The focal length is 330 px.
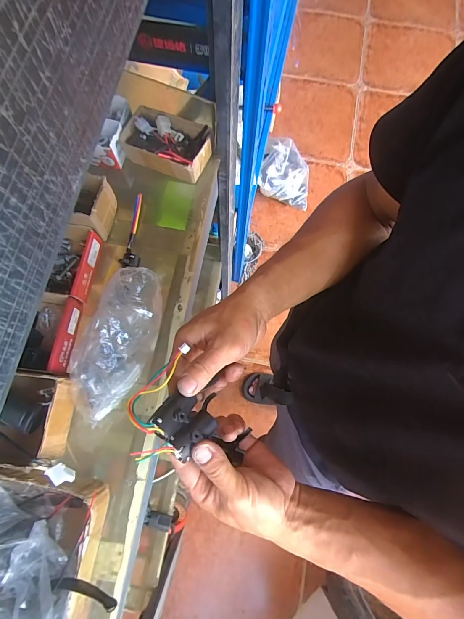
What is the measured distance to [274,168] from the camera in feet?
4.119

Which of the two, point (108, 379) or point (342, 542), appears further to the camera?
point (108, 379)

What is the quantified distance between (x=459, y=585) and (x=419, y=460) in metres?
0.122

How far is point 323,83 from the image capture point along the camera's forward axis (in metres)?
1.538

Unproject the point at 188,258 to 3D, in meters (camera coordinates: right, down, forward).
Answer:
(-0.069, -0.081, 0.523)

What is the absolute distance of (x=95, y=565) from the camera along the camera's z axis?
1.331ft

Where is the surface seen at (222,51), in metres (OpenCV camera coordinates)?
(-0.011, -0.310, 0.396)

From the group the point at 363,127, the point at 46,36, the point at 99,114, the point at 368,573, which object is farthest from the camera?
the point at 363,127

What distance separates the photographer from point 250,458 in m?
0.326

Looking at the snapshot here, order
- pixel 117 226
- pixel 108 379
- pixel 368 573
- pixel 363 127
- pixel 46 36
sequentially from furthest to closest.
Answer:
1. pixel 363 127
2. pixel 117 226
3. pixel 108 379
4. pixel 368 573
5. pixel 46 36

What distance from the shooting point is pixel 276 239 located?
4.545 feet

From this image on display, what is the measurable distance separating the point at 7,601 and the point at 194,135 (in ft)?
2.106

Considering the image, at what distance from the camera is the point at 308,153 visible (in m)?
1.461

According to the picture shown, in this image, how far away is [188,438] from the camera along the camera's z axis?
0.287 m

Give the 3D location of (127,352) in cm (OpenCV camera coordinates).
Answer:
(-12.5, 5.2, 39.3)

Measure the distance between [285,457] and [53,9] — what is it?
0.658 metres

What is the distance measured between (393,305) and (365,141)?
60.28 inches

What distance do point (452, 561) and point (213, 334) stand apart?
0.270m

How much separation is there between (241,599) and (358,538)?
108.0 centimetres

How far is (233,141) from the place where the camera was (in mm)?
559

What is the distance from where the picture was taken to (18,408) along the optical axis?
15.31 inches

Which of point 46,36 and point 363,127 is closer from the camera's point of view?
point 46,36

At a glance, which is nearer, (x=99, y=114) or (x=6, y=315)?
(x=6, y=315)
